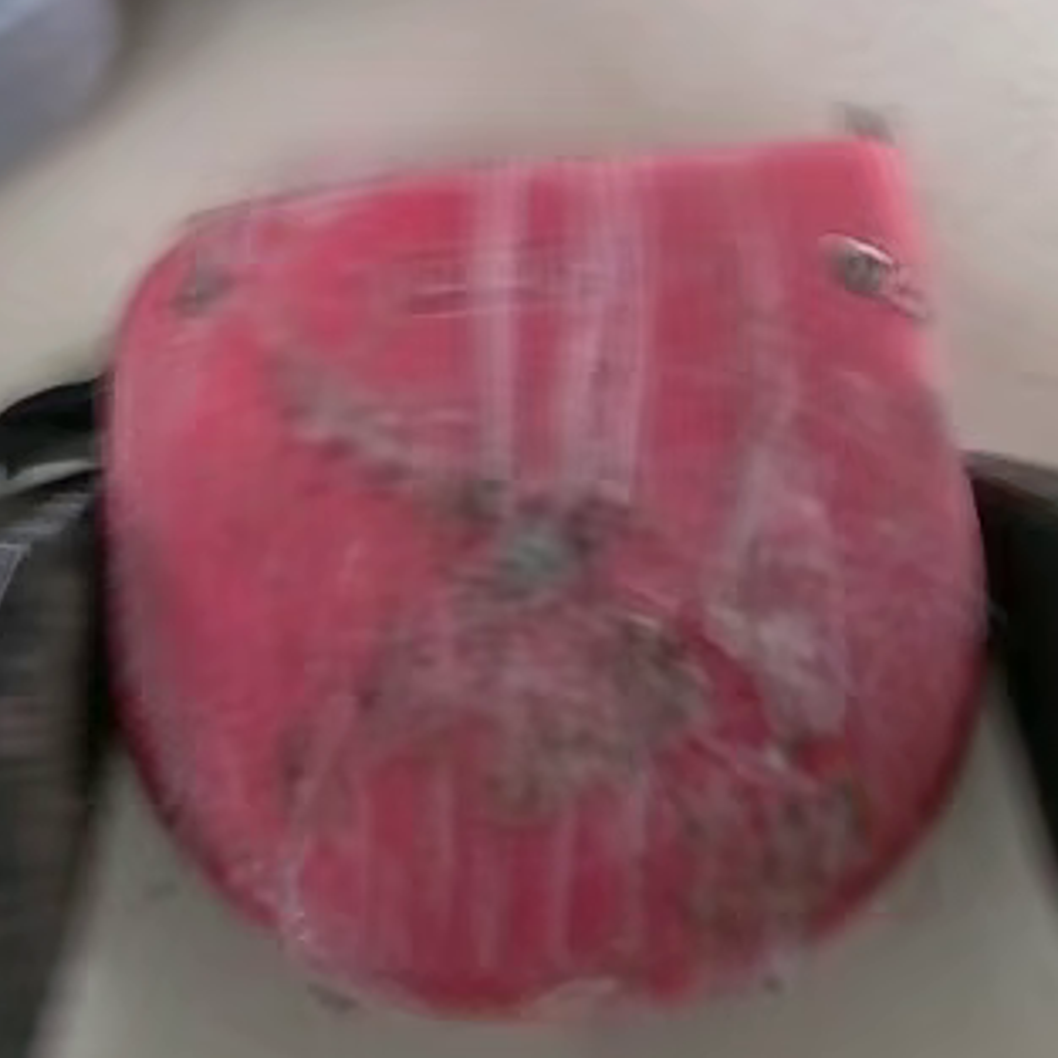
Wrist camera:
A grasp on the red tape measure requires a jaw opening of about 6 cm.
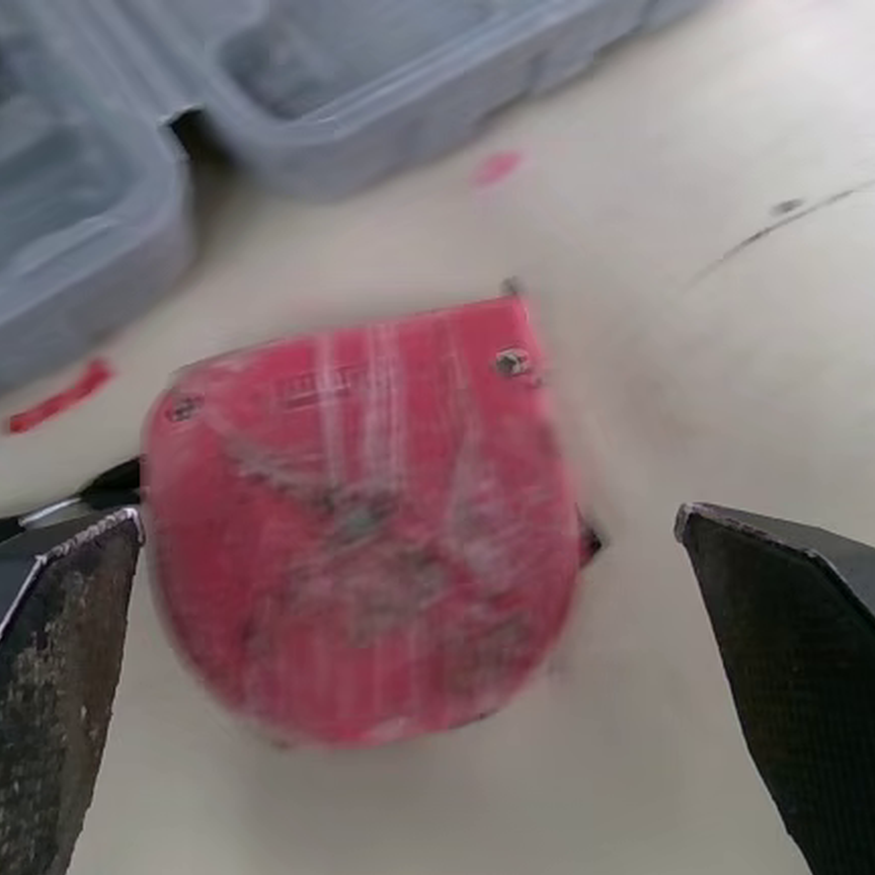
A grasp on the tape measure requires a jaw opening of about 5 cm.
